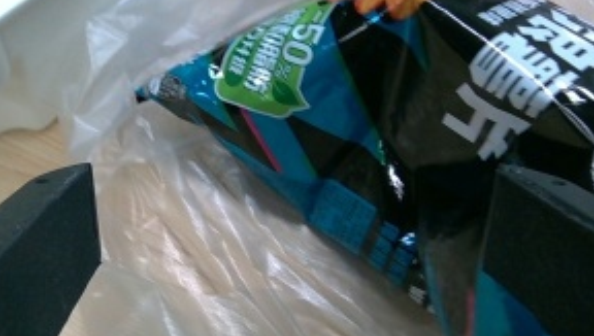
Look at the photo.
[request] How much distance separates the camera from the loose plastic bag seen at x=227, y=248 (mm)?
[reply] About 186 millimetres.
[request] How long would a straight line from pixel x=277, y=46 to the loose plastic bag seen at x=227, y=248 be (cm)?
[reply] Looks like 8.4 centimetres.
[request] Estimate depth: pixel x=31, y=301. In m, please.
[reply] That's 0.066 metres.
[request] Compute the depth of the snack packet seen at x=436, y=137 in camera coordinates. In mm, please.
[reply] It's 150 millimetres away.
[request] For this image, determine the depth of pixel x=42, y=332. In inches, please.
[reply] Somewhere near 2.7 inches.
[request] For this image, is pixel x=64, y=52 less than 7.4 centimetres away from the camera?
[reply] No.
